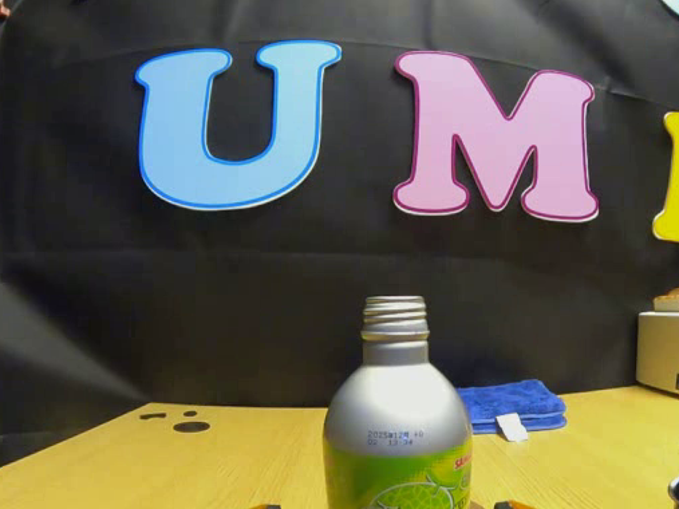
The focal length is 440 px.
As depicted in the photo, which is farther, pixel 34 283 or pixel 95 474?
pixel 34 283

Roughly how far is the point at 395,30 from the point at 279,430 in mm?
698

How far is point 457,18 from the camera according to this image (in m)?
0.610

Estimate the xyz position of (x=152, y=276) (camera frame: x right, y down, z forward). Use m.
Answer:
(-0.277, 0.029, 0.590)

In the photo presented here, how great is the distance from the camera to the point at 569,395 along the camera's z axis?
0.607m

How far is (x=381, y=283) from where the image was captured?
600mm

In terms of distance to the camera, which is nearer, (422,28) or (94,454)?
(94,454)

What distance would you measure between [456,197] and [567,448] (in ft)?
1.337

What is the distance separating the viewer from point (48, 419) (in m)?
0.536

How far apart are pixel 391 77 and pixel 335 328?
440 mm

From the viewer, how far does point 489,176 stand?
59.7 centimetres

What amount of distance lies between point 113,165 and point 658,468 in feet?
2.707

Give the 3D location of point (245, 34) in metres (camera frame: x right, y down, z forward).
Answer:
(-0.162, -0.416, 0.611)

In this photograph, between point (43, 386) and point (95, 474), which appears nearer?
point (95, 474)

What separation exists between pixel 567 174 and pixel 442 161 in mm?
207

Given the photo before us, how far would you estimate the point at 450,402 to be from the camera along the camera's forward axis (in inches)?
5.96

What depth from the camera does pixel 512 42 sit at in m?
0.607

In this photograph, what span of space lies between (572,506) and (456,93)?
62.4cm

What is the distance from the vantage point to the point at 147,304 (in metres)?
0.586

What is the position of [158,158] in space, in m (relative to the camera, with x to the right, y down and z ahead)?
(-0.273, -0.170, 0.594)

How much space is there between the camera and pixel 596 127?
0.622 meters
